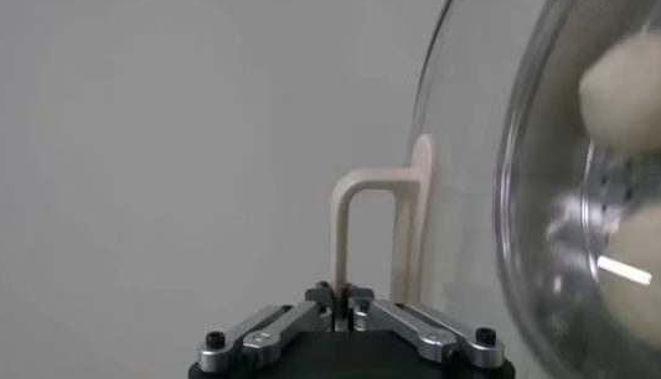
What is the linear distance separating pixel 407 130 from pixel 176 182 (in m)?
0.322

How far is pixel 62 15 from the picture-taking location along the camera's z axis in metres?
0.515

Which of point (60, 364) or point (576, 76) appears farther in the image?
point (60, 364)

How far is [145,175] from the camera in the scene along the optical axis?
55.6cm

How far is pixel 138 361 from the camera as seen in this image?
613 millimetres

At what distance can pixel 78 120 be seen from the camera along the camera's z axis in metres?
0.542

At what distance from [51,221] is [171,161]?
0.203 metres

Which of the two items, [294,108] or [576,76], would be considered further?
[294,108]

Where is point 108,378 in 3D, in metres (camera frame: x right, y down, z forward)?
(-0.350, 0.297, 0.618)

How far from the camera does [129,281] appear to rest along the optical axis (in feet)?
1.928

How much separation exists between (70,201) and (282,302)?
1.102ft

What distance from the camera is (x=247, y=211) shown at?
56.4 cm

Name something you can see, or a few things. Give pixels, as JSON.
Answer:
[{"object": "lid", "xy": [474, 151]}]

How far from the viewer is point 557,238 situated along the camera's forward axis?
0.317 m

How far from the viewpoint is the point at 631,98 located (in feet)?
0.840

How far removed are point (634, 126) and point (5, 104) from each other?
69.5 centimetres

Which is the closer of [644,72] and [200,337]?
[644,72]

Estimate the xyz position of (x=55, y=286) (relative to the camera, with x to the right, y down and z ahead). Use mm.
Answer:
(-413, 146, 588)
